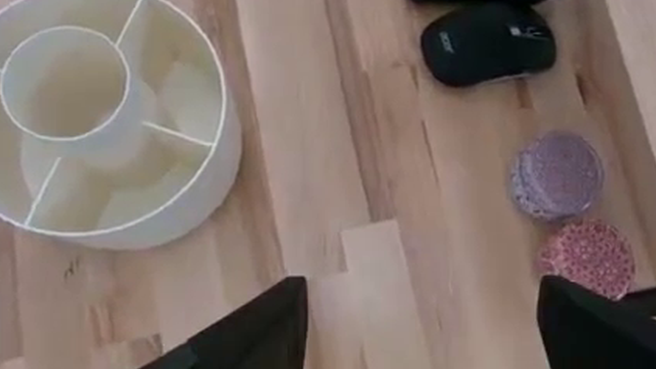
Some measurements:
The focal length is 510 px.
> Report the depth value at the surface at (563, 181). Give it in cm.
33.8 centimetres.
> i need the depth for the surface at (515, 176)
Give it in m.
0.362 metres.
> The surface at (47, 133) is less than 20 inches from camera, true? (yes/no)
Yes.
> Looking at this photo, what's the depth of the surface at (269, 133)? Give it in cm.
39.0 centimetres.
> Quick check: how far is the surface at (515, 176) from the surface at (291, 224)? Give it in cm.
16.8 centimetres.
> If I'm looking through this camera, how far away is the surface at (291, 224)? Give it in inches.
14.5 inches.
